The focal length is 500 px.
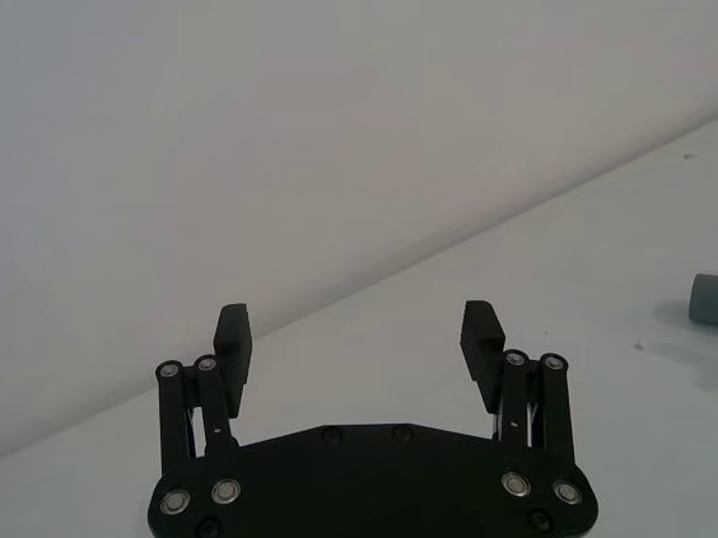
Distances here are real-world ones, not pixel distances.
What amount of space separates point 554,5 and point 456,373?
30.0cm

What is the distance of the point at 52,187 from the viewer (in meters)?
0.264

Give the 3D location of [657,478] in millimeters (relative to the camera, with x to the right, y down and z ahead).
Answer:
(129, 91, 222)

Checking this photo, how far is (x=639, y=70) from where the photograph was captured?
47.1cm

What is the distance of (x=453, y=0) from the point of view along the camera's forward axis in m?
0.344

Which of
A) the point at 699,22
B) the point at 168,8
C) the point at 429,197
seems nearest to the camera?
the point at 168,8

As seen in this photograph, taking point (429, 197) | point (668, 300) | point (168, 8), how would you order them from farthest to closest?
point (429, 197)
point (668, 300)
point (168, 8)

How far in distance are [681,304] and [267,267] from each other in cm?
26.8

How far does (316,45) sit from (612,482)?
0.283 meters

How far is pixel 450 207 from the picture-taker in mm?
423

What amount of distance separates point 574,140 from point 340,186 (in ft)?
0.812

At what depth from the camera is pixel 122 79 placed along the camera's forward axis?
26.0cm

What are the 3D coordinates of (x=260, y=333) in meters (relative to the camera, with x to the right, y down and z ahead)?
(-0.073, 0.048, 0.369)

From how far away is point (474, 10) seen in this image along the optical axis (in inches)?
14.00

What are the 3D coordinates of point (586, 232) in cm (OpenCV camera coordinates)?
(18.1, -3.0, 40.5)

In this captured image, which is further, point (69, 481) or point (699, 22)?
point (699, 22)

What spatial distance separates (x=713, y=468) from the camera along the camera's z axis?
8.77 inches

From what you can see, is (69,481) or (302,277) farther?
(302,277)

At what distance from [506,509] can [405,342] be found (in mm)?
227

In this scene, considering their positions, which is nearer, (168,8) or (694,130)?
(168,8)

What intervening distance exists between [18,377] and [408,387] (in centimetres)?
23.4

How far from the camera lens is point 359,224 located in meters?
0.381

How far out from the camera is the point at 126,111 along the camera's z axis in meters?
0.268
